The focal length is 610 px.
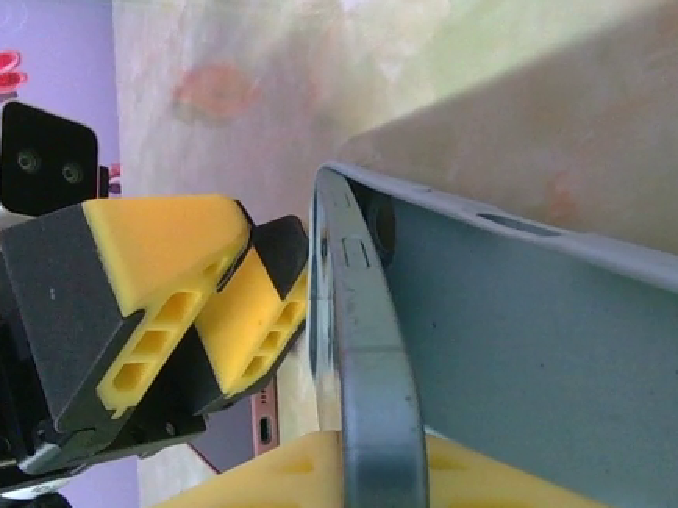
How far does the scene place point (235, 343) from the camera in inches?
8.25

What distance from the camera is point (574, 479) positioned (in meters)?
0.117

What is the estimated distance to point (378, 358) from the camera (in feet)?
0.226

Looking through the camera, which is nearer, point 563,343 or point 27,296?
point 563,343

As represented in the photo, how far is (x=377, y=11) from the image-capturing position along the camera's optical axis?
176 millimetres

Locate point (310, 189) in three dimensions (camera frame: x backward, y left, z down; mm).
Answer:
(-223, 10, -24)

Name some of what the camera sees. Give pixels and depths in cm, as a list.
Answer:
- case [595,368]: 11.0 cm

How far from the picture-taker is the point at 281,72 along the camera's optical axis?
9.47 inches

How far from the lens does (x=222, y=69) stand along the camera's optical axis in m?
0.308

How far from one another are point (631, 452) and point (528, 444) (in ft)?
0.083

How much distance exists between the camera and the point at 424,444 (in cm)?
6.3

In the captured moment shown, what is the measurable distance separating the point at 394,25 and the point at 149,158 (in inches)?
13.76

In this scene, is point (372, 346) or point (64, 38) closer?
point (372, 346)

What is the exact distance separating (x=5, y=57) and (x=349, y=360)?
0.738 m

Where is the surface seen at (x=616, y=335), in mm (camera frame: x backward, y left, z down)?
(-106, -49, 14)

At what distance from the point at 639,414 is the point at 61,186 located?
20.4 cm

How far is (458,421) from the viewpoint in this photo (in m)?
0.149

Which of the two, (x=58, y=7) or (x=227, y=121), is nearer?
(x=227, y=121)
